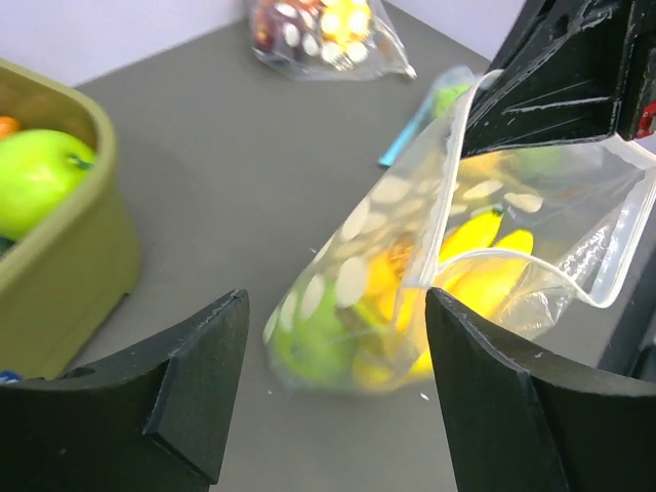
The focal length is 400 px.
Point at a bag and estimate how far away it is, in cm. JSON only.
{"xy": [315, 40], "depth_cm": 60.1}
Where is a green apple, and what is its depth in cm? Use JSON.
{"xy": [44, 163], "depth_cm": 25.5}
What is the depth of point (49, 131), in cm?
27.0
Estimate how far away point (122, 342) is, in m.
0.36
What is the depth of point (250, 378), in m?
0.36
